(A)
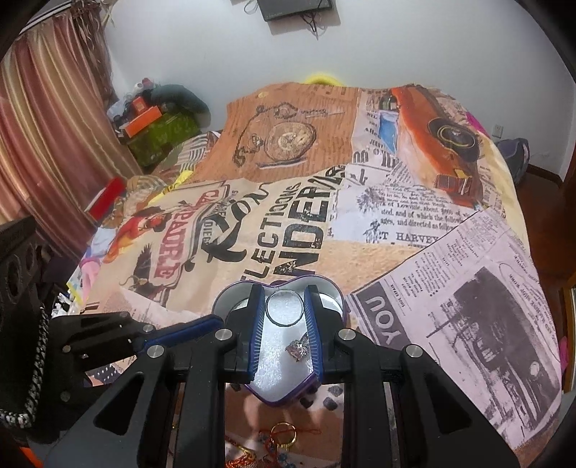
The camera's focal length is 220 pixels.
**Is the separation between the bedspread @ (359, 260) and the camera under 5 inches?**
no

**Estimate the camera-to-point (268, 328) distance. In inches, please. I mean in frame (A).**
6.1

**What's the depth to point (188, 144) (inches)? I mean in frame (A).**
40.0

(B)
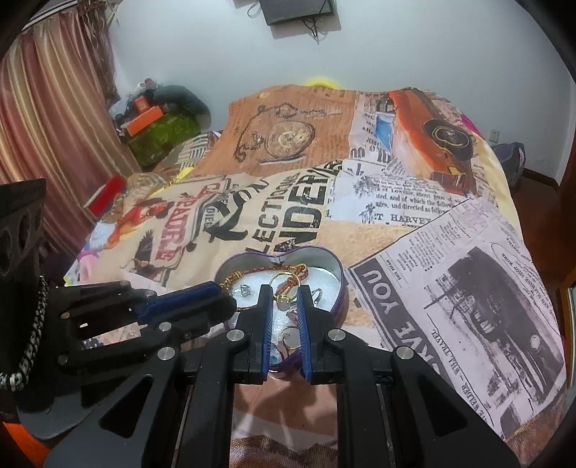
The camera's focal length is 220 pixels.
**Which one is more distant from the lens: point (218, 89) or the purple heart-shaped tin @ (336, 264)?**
point (218, 89)

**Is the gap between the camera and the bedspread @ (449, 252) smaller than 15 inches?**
yes

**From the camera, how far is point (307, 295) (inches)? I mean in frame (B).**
4.4

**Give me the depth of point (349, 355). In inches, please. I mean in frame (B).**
2.7

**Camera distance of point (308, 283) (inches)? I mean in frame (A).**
6.5

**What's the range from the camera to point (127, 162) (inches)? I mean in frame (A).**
56.2

